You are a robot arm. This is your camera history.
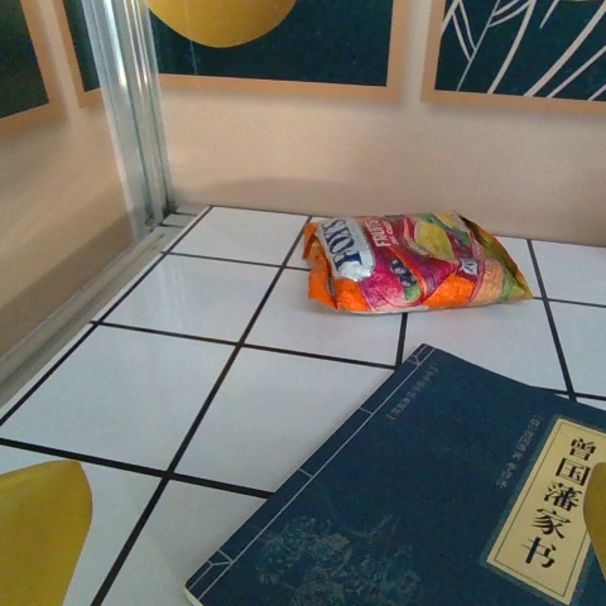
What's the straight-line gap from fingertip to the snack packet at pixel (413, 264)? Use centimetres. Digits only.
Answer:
25.7
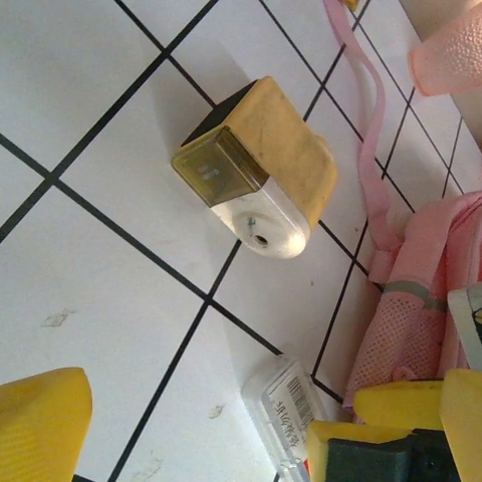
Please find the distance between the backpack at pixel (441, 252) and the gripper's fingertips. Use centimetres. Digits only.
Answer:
23.1
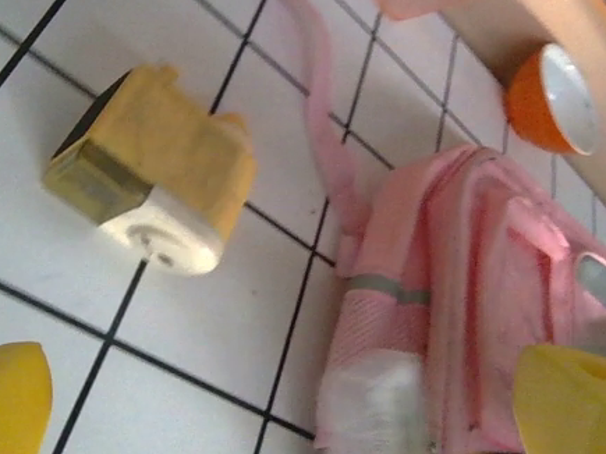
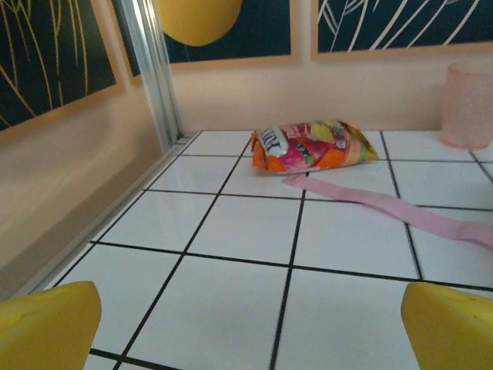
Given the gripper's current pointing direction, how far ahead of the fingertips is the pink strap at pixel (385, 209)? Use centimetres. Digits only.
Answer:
19.6
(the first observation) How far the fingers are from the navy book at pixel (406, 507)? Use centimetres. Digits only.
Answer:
13.5
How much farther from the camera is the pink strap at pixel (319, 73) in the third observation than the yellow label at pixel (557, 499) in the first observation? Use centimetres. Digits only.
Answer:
17.6
